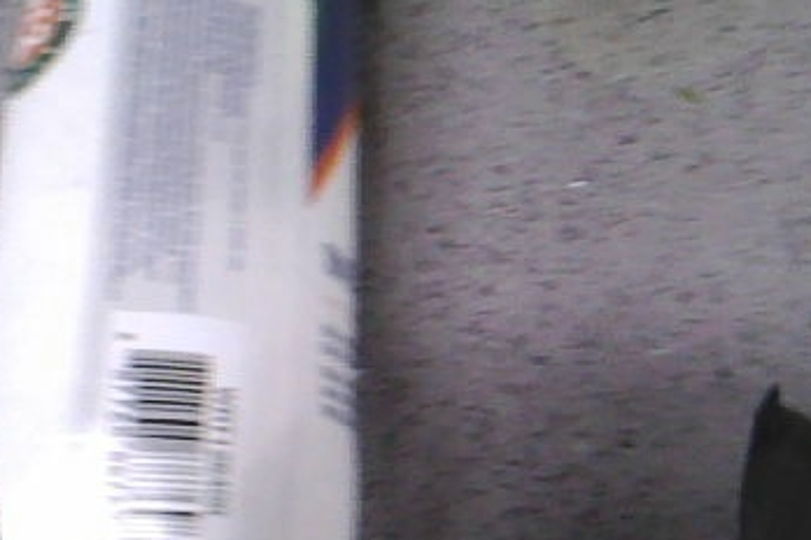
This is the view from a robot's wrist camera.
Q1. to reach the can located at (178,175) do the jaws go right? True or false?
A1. False.

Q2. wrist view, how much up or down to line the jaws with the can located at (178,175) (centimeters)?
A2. 0.6 cm up.

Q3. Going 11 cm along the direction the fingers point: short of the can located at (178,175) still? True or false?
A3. False.

